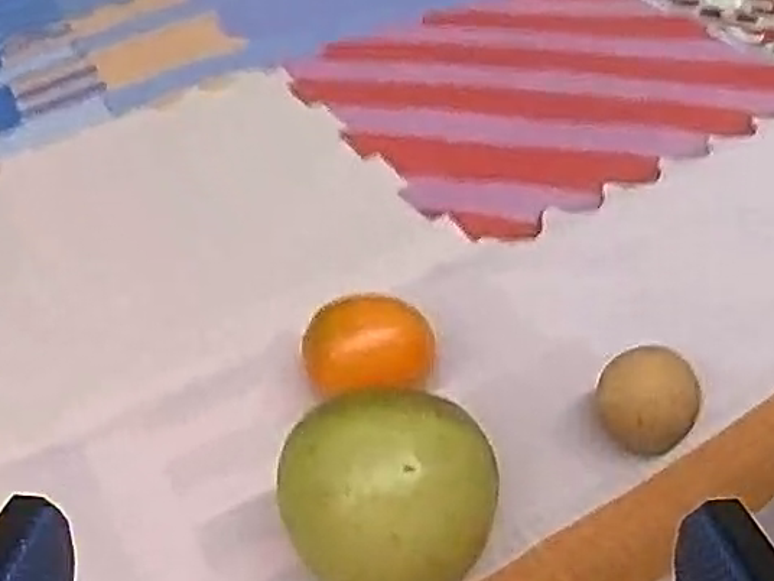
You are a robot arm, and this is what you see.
Does moving the small tan fruit located at (647, 399) to where the patchwork cloth located at (168, 216) is mean moving it farther from the camera or closer to the camera?
[A] farther
[B] closer
A
Against the orange located at (366, 341), is the patchwork cloth located at (168, 216) positioned right or left in this shot?
[A] left
[B] right
A
Is the small tan fruit located at (647, 399) under 0.01 m wide?
[A] Yes
[B] No
B
Looking through the camera, how would the small tan fruit located at (647, 399) have to move, left/right, up/down and forward/back, to end up at the orange located at (366, 341)?
[A] left: 0.069 m, up: 0.013 m, forward: 0.019 m
[B] right: 0.069 m, up: 0.013 m, forward: 0.019 m
A
Which side of the image would the large green fruit located at (387, 500) move toward on its way to the small tan fruit located at (647, 399), the left or the right?
[A] right
[B] left
A
